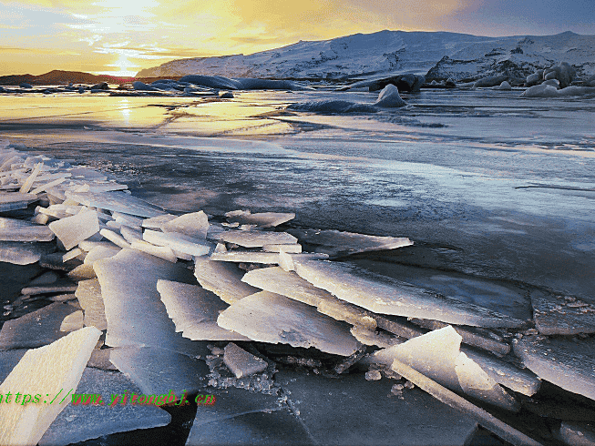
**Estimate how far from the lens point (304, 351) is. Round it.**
166cm.

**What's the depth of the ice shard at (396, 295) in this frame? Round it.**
185cm.

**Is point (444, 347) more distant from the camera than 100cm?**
Yep.

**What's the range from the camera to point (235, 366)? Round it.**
154cm.

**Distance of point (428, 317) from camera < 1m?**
Nope.

